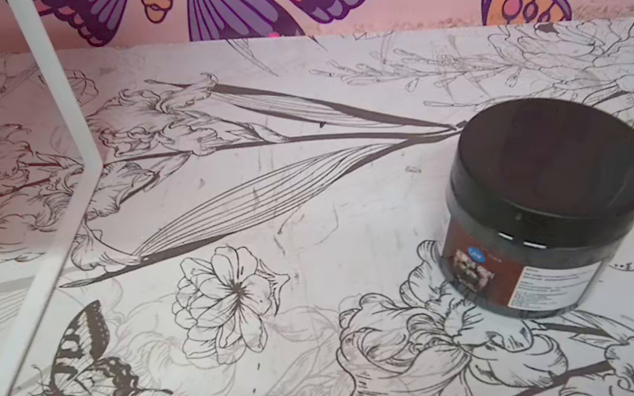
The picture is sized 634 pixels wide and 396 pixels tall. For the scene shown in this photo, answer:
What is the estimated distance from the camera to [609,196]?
19.1 centimetres

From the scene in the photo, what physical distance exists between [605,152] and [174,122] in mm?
246

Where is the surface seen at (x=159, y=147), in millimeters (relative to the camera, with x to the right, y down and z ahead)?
(-104, -30, 311)

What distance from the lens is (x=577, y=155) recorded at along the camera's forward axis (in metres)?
0.21

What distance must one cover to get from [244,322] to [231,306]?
0.038ft

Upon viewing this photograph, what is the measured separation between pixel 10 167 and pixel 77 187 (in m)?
0.06

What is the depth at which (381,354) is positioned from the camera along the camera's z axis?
20.7cm

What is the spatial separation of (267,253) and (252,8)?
0.25 m

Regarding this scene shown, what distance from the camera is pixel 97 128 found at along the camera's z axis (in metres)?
0.33

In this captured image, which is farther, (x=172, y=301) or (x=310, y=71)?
(x=310, y=71)

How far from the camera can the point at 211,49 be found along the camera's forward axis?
401 millimetres

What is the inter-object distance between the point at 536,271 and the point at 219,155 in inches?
7.44

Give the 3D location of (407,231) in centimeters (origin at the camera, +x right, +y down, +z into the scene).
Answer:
(4.5, 1.8, 26.0)

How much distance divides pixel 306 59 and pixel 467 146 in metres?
0.21

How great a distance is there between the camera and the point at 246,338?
0.692 ft

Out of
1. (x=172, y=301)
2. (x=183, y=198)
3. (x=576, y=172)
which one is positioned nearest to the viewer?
(x=576, y=172)

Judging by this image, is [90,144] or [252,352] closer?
[252,352]

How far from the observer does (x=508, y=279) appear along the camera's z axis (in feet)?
0.68

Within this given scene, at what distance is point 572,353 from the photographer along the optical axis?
0.690 feet

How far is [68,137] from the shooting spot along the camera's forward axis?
1.045 ft

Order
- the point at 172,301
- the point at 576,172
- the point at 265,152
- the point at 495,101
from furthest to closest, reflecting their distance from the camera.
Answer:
the point at 495,101, the point at 265,152, the point at 172,301, the point at 576,172

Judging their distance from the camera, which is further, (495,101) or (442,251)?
(495,101)

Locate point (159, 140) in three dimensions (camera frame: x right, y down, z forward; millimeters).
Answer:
(-105, -34, 316)
